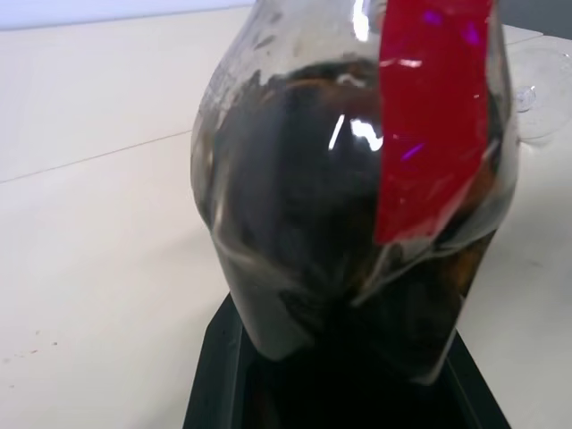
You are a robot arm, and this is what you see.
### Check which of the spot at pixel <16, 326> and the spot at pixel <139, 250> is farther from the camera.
spot at pixel <139, 250>

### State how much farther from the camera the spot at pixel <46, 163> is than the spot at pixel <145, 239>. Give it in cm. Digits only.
5.2

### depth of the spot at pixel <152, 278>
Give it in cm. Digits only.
16.6

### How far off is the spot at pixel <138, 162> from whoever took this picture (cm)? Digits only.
24.0

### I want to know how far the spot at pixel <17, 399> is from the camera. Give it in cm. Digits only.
12.6

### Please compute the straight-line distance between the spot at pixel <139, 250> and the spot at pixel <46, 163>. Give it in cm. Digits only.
11.9

